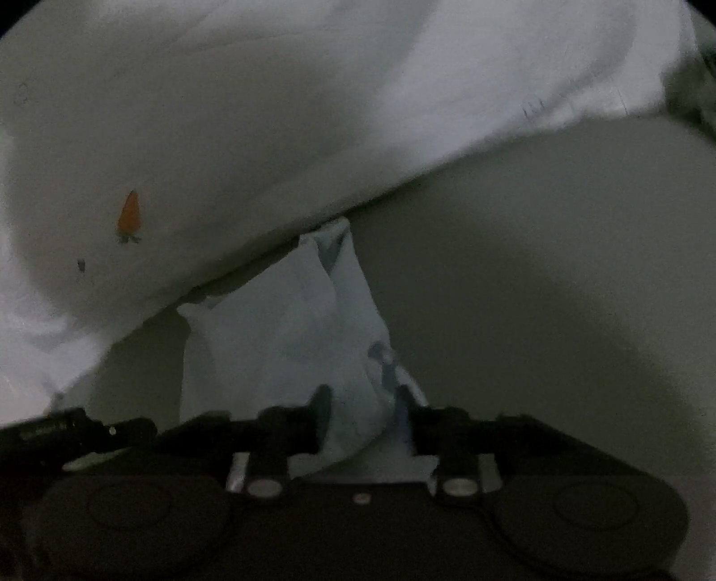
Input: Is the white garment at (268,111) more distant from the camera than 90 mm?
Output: yes
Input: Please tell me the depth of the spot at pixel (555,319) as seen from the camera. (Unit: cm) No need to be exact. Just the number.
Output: 18
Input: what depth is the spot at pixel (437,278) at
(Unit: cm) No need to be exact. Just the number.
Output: 24
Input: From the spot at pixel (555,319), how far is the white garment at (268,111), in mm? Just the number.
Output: 241
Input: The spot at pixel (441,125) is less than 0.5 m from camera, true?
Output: yes
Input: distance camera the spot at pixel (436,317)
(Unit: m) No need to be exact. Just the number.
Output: 0.22
